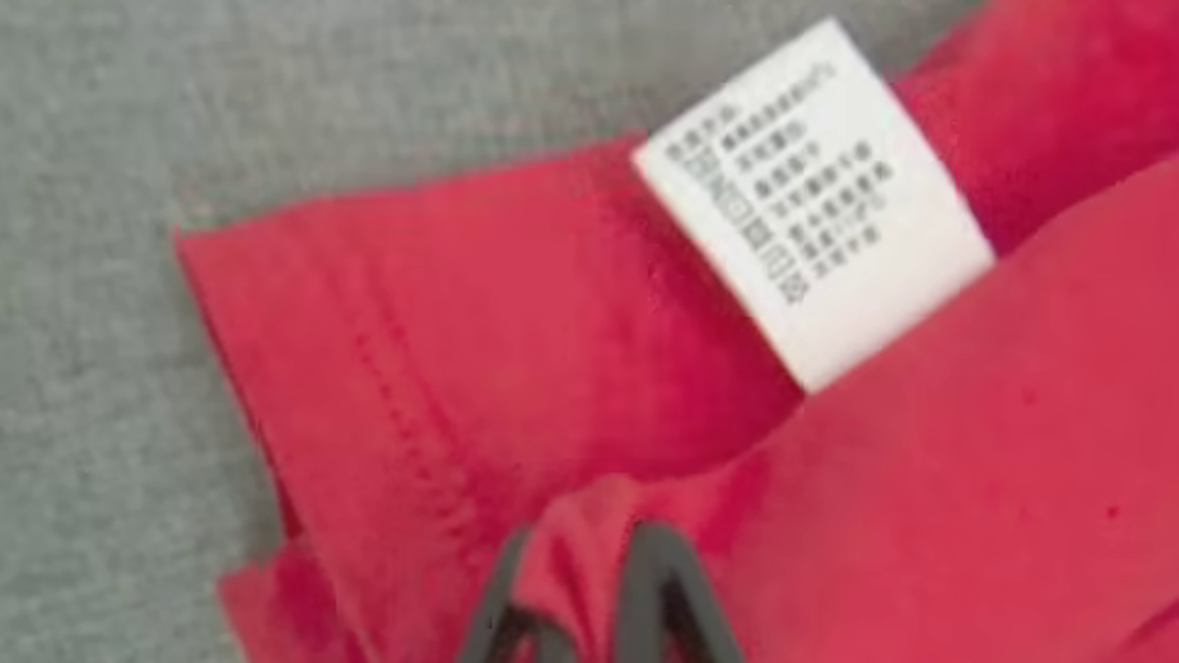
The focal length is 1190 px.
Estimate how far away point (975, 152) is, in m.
0.150
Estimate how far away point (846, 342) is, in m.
0.140
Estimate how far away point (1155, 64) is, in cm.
16.1
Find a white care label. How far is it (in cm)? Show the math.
Position in the image: (812, 198)
Endpoints: (719, 277), (920, 130)
Span in the image = √((920 - 719)² + (277 - 130)²) = 249 px
Real span ≈ 3.1 cm
Distance from the camera = focal length · real span / span in the image = 1190 · 3.1 / 249 = 14.8 cm
